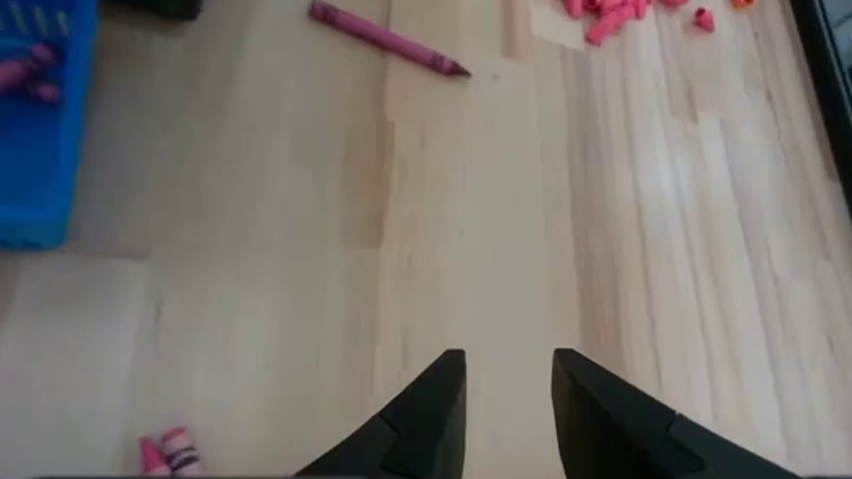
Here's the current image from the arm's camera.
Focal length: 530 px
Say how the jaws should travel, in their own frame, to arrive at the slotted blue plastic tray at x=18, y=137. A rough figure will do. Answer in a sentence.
Move 18 centimetres to the left, 4 centimetres up and 11 centimetres forward.
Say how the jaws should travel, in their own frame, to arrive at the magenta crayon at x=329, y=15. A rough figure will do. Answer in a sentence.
Move 8 centimetres to the left, 9 centimetres up and 21 centimetres forward.
